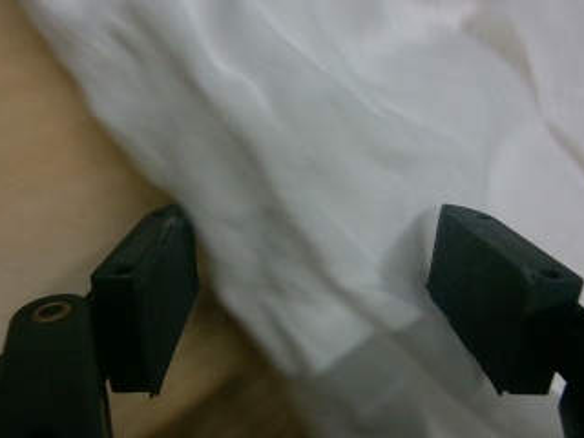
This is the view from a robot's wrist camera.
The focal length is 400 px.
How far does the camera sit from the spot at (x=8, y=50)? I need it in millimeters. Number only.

129

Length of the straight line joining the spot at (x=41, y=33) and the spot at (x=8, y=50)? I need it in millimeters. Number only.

18

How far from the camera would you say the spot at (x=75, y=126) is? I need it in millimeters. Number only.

113

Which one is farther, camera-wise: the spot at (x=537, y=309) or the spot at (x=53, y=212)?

spot at (x=53, y=212)

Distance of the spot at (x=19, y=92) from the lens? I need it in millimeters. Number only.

126

